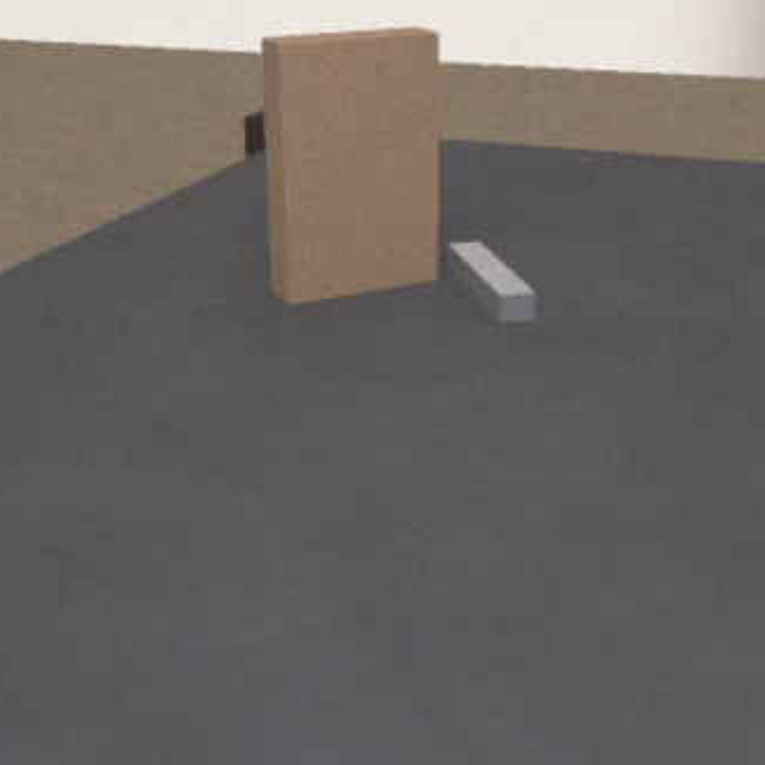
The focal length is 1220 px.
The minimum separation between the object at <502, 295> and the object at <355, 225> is 1.1 cm.
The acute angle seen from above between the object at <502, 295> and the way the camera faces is 14 deg.
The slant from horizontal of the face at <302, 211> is 90 deg.
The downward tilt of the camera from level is 23 deg.
